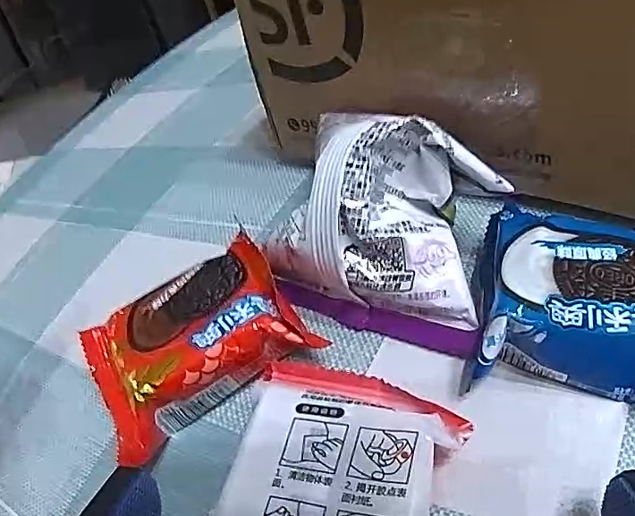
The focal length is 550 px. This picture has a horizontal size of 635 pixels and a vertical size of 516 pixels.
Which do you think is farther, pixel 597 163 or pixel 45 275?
pixel 45 275

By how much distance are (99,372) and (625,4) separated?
214 millimetres

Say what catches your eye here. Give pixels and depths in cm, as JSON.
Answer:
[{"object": "white-and-red pack", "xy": [328, 511], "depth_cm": 12.6}, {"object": "red cookie pack", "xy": [194, 341], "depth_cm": 17.5}, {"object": "SF cardboard box", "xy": [516, 46], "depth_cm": 16.7}, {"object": "silver-and-purple bag", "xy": [382, 233], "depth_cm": 17.0}, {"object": "blue cookie pack", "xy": [601, 314], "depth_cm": 13.7}]

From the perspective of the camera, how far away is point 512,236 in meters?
0.166

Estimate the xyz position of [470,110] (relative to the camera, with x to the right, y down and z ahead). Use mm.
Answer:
(56, -56, 196)

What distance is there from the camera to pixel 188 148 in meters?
0.348

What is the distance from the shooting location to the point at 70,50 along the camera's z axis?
2351mm

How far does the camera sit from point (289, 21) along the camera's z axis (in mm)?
212

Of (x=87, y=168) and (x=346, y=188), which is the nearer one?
(x=346, y=188)

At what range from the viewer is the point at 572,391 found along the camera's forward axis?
0.504 ft

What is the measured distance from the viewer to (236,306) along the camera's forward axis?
18.0 cm

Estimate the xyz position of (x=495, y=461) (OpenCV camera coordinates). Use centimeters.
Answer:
(5.2, 5.9, 14.7)

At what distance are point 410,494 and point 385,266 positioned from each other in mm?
73

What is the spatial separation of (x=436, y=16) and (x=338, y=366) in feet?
0.419

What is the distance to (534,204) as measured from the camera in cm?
21.1

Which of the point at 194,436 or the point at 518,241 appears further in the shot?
the point at 194,436

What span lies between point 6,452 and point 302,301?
15.5cm

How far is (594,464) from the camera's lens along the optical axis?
0.135 meters
